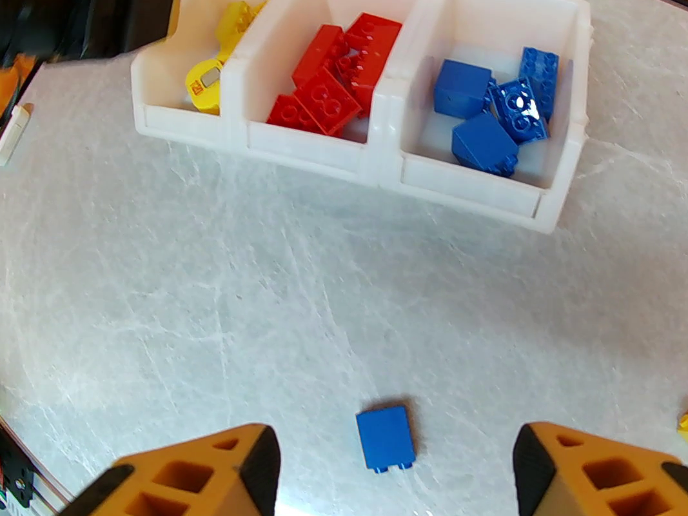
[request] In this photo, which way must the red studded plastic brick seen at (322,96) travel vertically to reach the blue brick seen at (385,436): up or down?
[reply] Down
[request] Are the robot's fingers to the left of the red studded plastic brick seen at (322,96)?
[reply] No
